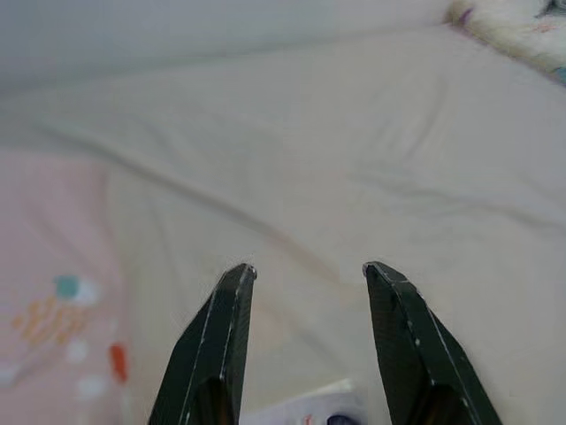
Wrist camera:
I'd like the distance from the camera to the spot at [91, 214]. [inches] About 17.5 inches from the camera.
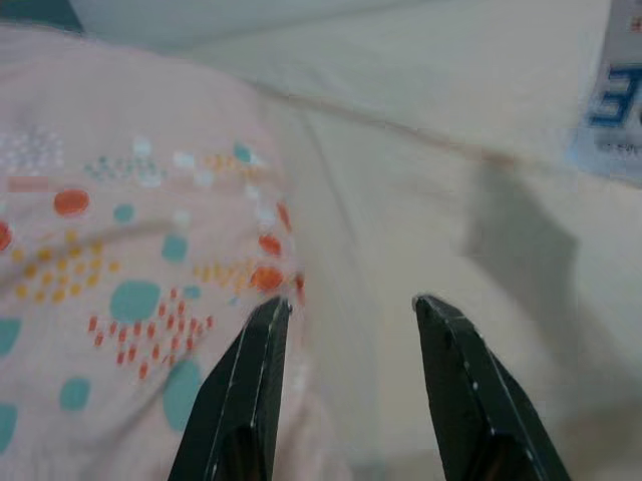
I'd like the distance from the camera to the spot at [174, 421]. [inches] About 8.6 inches from the camera.
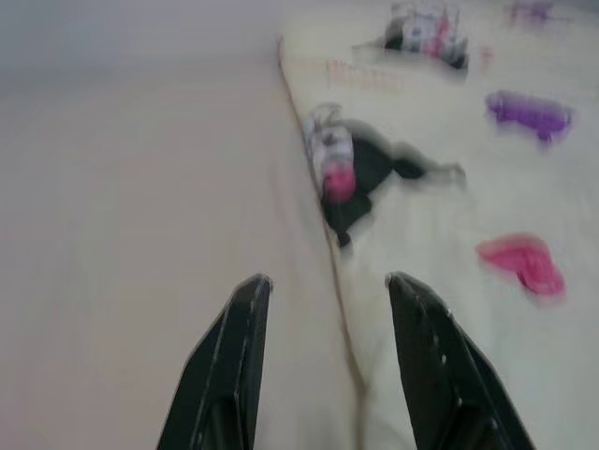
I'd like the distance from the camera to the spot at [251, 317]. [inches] About 3.3 inches from the camera.
